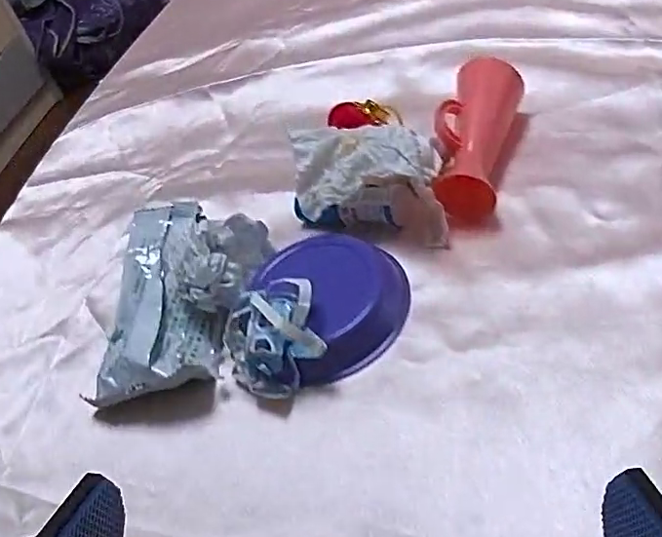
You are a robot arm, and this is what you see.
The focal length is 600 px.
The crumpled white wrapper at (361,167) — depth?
260 millimetres.
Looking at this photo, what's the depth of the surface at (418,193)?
251 millimetres.
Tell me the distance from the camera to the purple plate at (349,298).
241 millimetres.
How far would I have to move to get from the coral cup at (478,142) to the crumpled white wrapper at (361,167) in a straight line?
57 millimetres.
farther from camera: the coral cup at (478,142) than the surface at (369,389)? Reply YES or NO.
YES.
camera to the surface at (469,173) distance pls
251 millimetres.
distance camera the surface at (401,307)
243 millimetres.
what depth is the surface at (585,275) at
228 millimetres.
